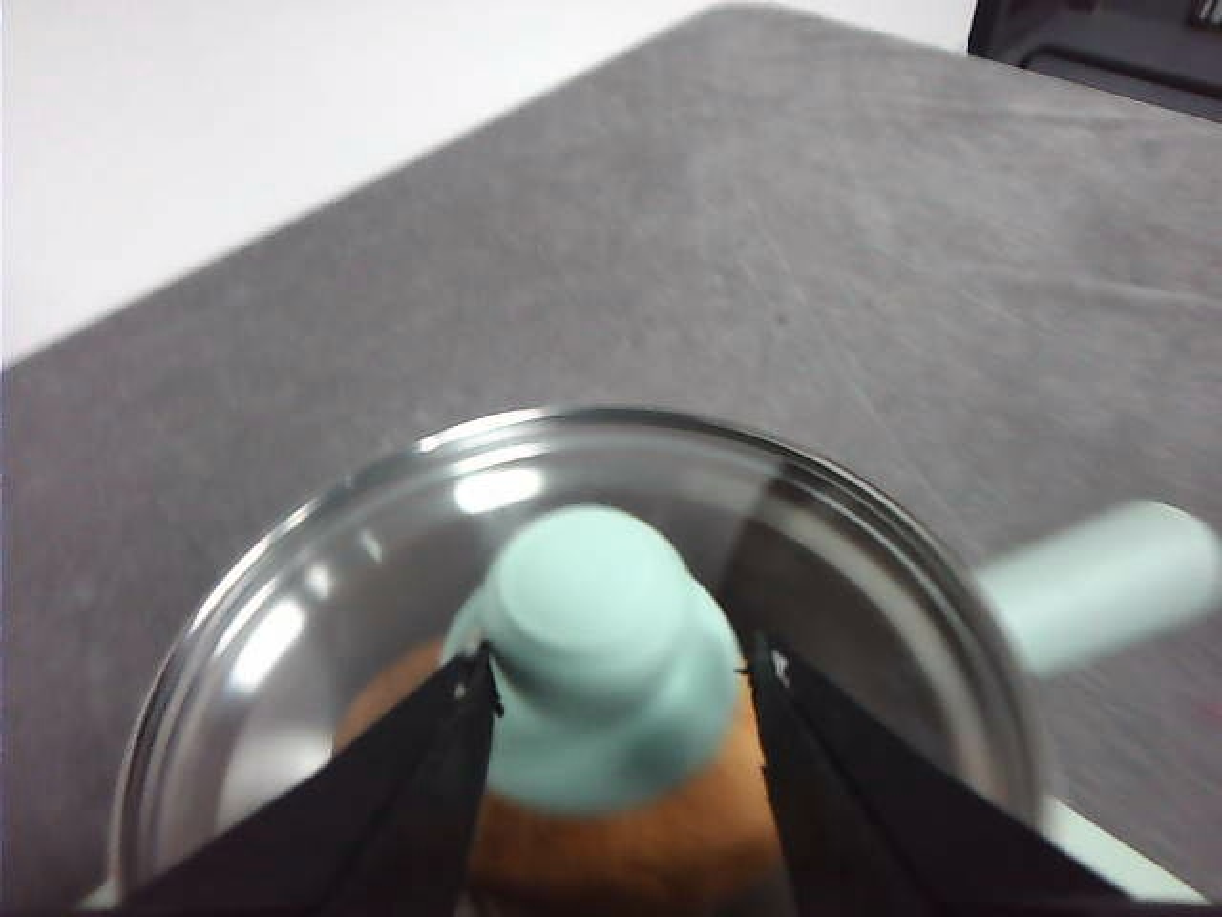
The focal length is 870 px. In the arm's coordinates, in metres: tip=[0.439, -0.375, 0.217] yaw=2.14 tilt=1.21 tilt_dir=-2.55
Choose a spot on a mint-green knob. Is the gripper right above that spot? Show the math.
Mint-green knob: at (602, 633)
Where the gripper would land: (632, 668)
Offset right in the picture ≈ -0.004 m
Offset up in the picture ≈ 0.003 m
Picture right, in the arm's axes = (cos(yaw), sin(yaw)) = (cos(2.14), sin(2.14)) = (-0.539, 0.842)
Picture up, in the arm's axes = (-sin(yaw), cos(yaw)) = (-0.842, -0.539)
Move = offset right * picture right + offset up * picture up = -0.004 * (-0.539, 0.842) + 0.003 * (-0.842, -0.539) = (0.000, -0.005) m
New position = tip + move = (0.439, -0.375) + (0.000, -0.005) = (0.439, -0.380) m
Length of the move = sqrt(0.000^2 + (-0.005)^2) = 0.005 m
Lined up (within 0.02 m)? 0.005 < 0.02, so yes
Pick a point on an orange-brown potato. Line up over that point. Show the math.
Orange-brown potato: at (631, 841)
Where the gripper would land: (632, 668)
Offset right in the picture ≈ -0.002 m
Offset up in the picture ≈ -0.009 m
Picture right, in the arm's axes = (cos(yaw), sin(yaw)) = (cos(2.14), sin(2.14)) = (-0.539, 0.842)
Picture up, in the arm's axes = (-sin(yaw), cos(yaw)) = (-0.842, -0.539)
Move = offset right * picture right + offset up * picture up = -0.002 * (-0.539, 0.842) + (-0.009) * (-0.842, -0.539) = (0.009, 0.003) m
New position = tip + move = (0.439, -0.375) + (0.009, 0.003) = (0.448, -0.372) m
Length of the move = sqrt(0.009^2 + 0.003^2) = 0.009 m
Lined up to begin with (within 0.02 m)? 0.009 < 0.02, so yes
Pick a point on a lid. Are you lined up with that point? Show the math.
Lid: at (384, 554)
Where the gripper would land: (632, 668)
Offset right in the picture ≈ -0.059 m
Offset up in the picture ≈ 0.062 m
Picture right, in the arm's axes = (cos(yaw), sin(yaw)) = (cos(2.14), sin(2.14)) = (-0.539, 0.842)
Picture up, in the arm's axes = (-sin(yaw), cos(yaw)) = (-0.842, -0.539)
Move = offset right * picture right + offset up * picture up = -0.059 * (-0.539, 0.842) + 0.062 * (-0.842, -0.539) = (-0.020, -0.083) m
New position = tip + move = (0.439, -0.375) + (-0.020, -0.083) = (0.419, -0.458) m
Length of the move = sqrt((-0.020)^2 + (-0.083)^2) = 0.085 m
Lined up (within 0.02 m)? 0.085 >= 0.02, so no
